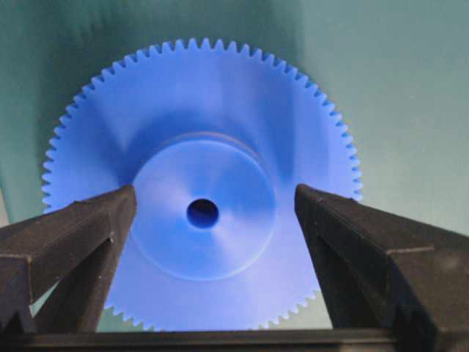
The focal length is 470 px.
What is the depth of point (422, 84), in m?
0.188
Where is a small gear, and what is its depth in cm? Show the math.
Position in the image: (201, 213)
Endpoints: (125, 57), (287, 310)
Size in the image = sqrt((287 - 125)^2 + (310 - 57)^2) = 300 px
Physical size ≈ 11.7 cm
Depth = focal length * physical size / size in the image = 470 * 11.7 / 300 = 18.3 cm
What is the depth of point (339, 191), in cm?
17.6
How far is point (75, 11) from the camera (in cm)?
17.9
